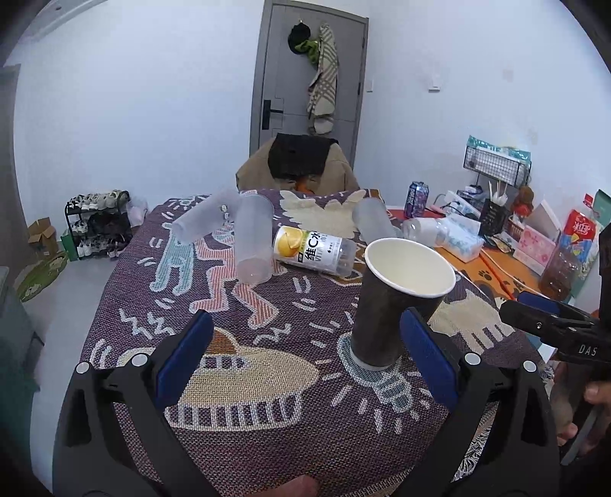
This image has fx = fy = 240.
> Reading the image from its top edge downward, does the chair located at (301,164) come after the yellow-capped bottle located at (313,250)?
no
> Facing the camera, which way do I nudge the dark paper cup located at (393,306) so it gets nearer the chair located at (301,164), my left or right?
right
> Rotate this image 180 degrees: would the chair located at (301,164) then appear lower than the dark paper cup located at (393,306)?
yes
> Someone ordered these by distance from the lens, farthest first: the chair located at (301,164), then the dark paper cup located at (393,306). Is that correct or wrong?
correct
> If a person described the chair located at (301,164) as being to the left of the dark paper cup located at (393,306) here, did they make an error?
no
